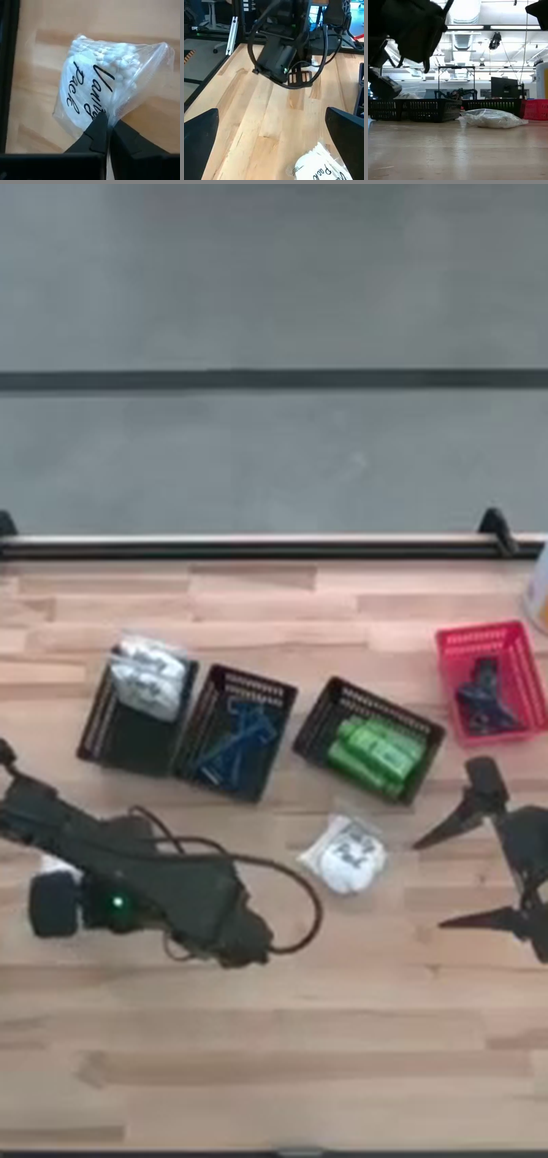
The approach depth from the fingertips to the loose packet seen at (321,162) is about eleven centimetres.
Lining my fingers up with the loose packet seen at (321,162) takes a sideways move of nine centimetres to the right.
